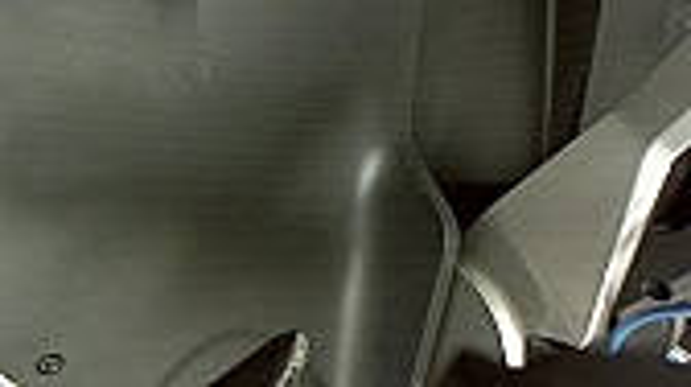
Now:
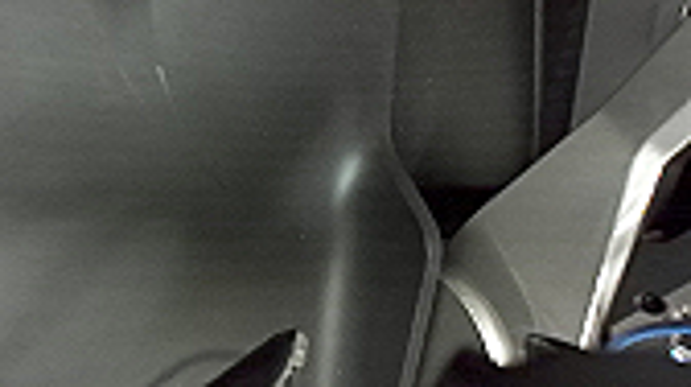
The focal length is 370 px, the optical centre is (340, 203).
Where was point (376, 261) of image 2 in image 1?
[395, 250]
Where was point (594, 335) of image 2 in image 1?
[602, 322]
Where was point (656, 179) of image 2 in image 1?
[664, 175]
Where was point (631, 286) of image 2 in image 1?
[639, 273]
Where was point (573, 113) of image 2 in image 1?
[584, 114]
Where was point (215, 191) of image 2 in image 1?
[248, 179]
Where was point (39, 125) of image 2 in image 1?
[95, 113]
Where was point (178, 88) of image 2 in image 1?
[219, 81]
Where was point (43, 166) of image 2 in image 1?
[96, 151]
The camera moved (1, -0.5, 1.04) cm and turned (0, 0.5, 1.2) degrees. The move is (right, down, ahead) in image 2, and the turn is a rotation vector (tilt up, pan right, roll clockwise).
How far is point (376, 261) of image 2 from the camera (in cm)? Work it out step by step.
Match in image 1: (395, 250)
Lens distortion: small
Corrected for the turn = (395, 250) rotated by (0, -0.5, -1.2) degrees = (393, 249)
Shift in x = 393 - 376 = 17 px
Pixels from centre = 393 - 340 = 53 px
Depth = (focal length · move right - pixels from centre · move ahead) / shift = (370 · 1 - 53 · 1.04) / 17 = (370 - 55.12) / 17 = 314.88 / 17 = 18.5 cm
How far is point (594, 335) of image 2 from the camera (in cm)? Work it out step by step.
Match in image 1: (602, 322)
Lens distortion: small
Corrected for the turn = (602, 322) rotated by (0, -0.5, -1.2) degrees = (600, 316)
Shift in y = 316 - 335 = -19 px
Pixels from centre = 316 - 203 = 113 px
Depth = (focal length · move down - pixels from centre · move ahead) / shift = (370 · (-0.5) - 113 · 1.04) / (-19) = (-185 - 117.52) / (-19) = -302.52 / (-19) = 15.9 cm
